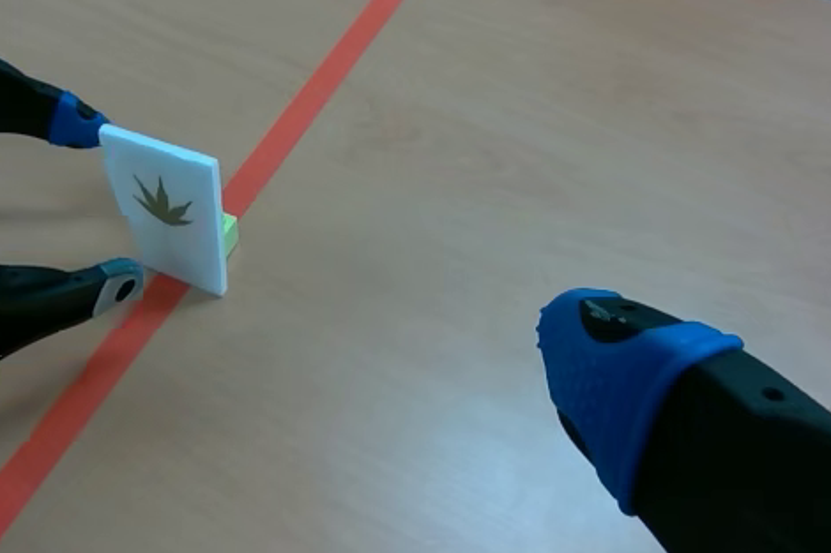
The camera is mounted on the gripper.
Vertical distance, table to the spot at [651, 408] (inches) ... 9.2
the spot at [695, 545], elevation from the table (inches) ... 9.0
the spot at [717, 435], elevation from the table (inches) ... 9.5
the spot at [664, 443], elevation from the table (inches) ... 9.1
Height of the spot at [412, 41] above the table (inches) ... 0.0
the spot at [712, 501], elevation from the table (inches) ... 9.3
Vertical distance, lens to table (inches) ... 12.4
